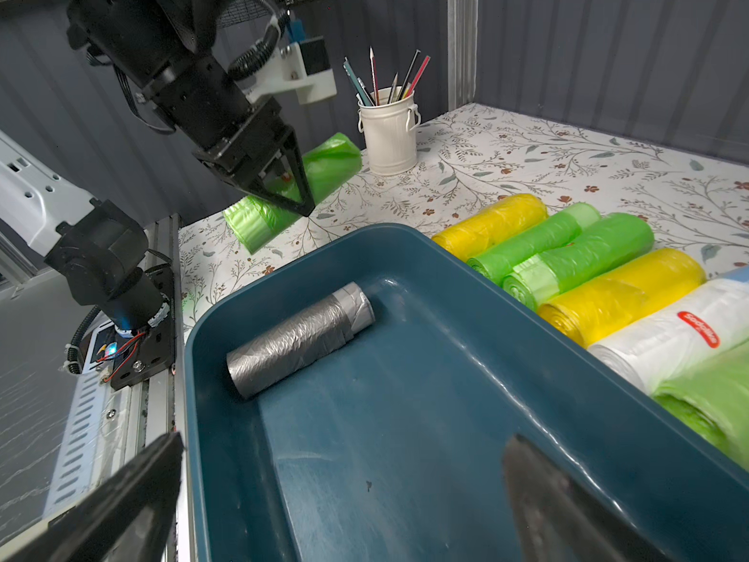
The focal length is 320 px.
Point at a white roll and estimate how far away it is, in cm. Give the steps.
Position in the image: (724, 313)
Edges: (671, 305), (701, 361)
Span in the image = √((701 - 671)² + (361 - 305)²) = 64 px
Real span ≈ 4.3 cm
Distance = focal length × real span / span in the image = 320 × 4.3 / 64 = 21.5 cm
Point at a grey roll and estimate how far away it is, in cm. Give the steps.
Position in the image: (325, 325)
Edges: (232, 380), (368, 301)
Span in the image = √((368 - 232)² + (380 - 301)²) = 157 px
Real span ≈ 14.4 cm
Distance = focal length × real span / span in the image = 320 × 14.4 / 157 = 29.4 cm
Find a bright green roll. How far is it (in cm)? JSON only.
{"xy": [555, 231], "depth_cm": 33.6}
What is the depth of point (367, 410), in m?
0.278
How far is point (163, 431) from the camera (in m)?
0.315
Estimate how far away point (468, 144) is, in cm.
61.6
